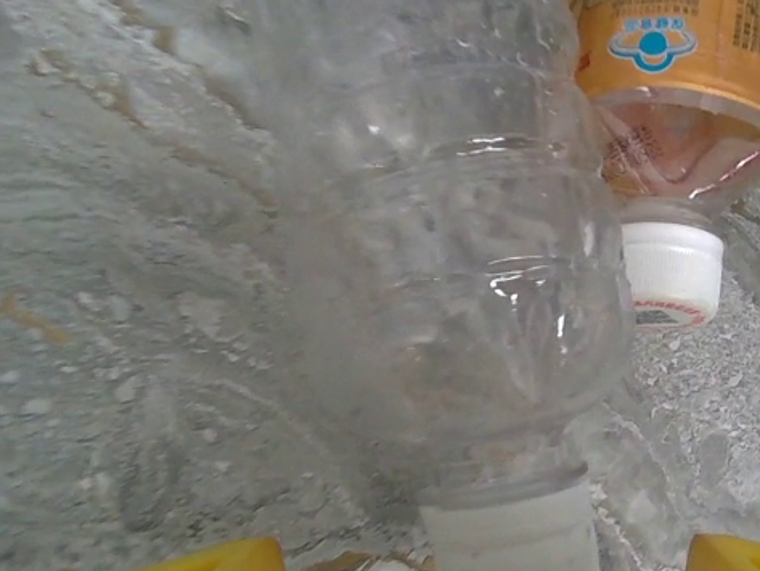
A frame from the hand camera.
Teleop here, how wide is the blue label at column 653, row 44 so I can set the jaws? 0.011 m
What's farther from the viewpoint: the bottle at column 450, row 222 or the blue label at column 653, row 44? the blue label
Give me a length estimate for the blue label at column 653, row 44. 0.017 m
